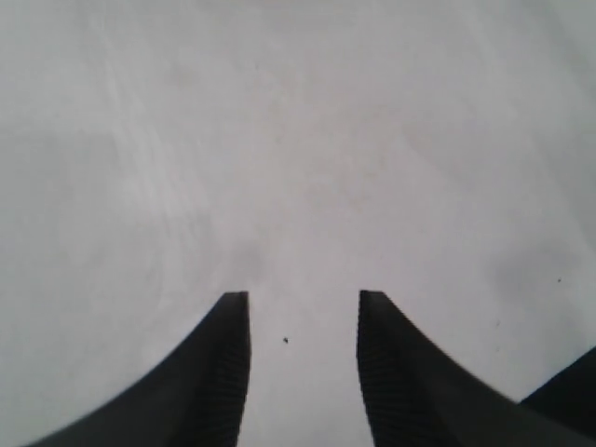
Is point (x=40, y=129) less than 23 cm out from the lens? no
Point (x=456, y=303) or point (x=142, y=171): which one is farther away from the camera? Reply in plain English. Point (x=456, y=303) is the farther one.
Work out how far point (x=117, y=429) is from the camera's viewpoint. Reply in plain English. 6.2 cm from the camera.
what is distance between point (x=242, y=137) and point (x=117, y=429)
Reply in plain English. That's roughly 32.9 cm.
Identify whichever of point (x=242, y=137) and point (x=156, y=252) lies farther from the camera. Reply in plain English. I think point (x=242, y=137).
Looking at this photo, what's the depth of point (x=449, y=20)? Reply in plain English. Roughly 56.1 cm.
